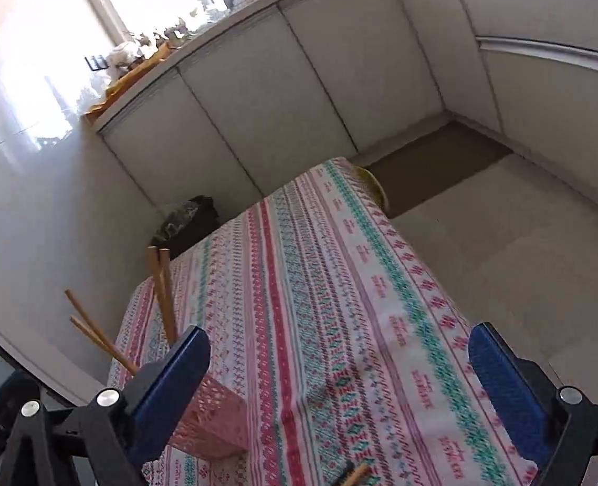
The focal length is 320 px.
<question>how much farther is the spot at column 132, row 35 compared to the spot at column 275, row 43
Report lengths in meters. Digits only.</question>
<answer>0.382</answer>
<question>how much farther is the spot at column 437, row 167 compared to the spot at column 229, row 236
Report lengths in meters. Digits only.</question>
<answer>0.346</answer>
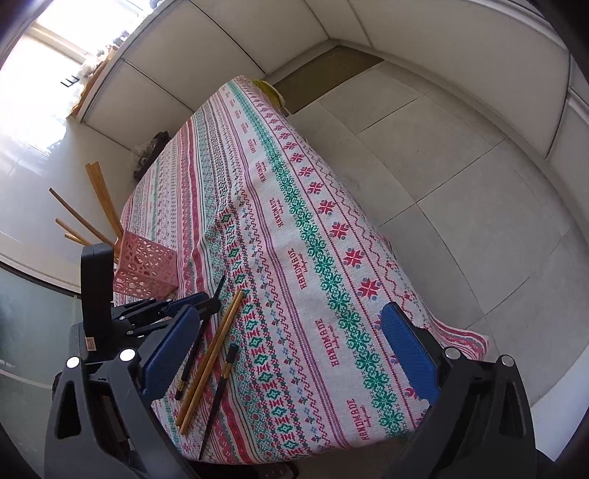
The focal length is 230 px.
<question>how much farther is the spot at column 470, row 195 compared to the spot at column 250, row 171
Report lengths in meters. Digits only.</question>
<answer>0.105</answer>
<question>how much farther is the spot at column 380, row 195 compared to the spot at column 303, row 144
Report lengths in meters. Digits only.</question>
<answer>0.246</answer>
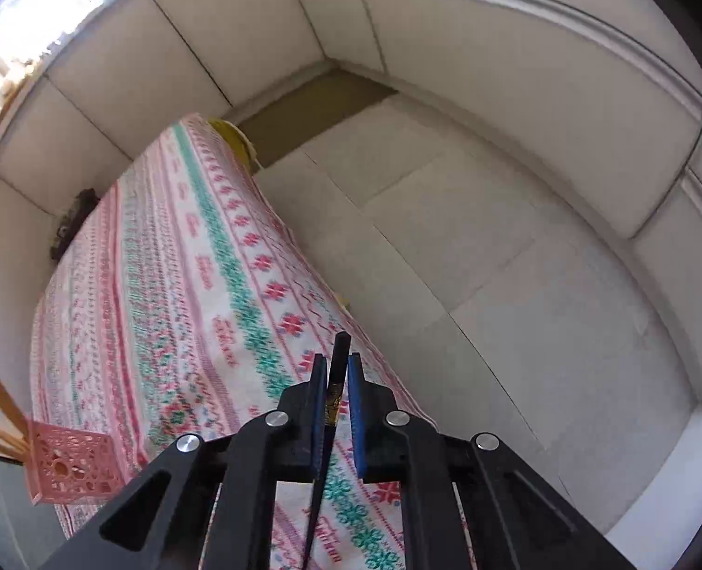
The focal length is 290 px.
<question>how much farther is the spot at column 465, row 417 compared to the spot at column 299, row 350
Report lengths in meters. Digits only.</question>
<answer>0.224</answer>
